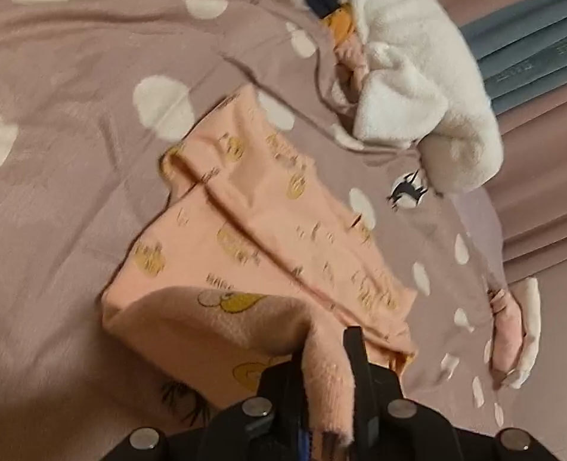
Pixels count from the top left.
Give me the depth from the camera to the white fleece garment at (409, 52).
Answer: 53.6 cm.
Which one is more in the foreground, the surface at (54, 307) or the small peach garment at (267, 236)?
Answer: The surface at (54, 307).
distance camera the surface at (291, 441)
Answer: 6.9 cm.
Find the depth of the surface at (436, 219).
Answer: 66.1 cm.
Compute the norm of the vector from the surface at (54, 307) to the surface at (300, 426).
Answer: 14.4 cm.
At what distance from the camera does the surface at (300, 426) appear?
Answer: 7.3 cm.
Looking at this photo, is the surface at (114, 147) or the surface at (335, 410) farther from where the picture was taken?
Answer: The surface at (114, 147).
